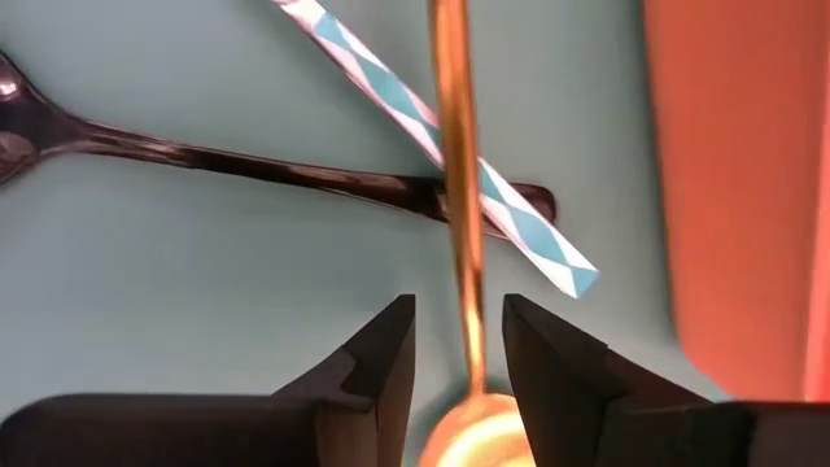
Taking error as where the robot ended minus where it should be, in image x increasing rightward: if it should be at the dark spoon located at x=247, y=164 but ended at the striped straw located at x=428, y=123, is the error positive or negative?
Positive.
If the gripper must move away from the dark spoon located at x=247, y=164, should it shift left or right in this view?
Right.
